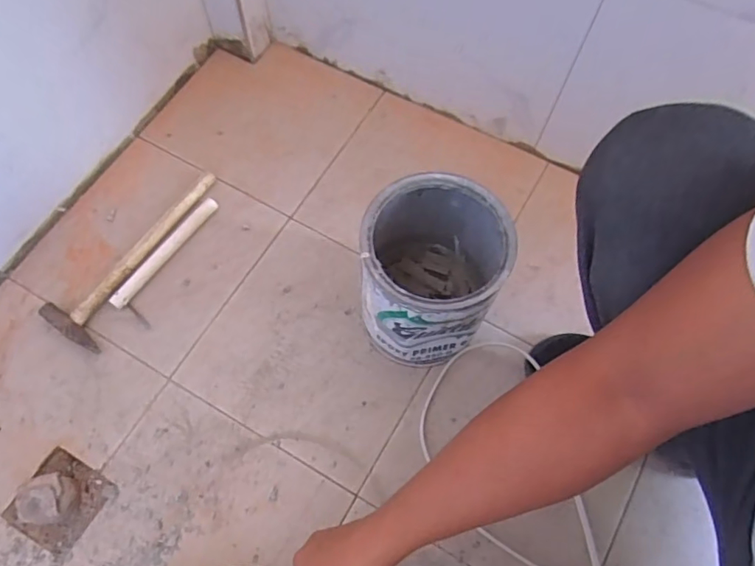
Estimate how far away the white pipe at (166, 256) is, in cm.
75.7
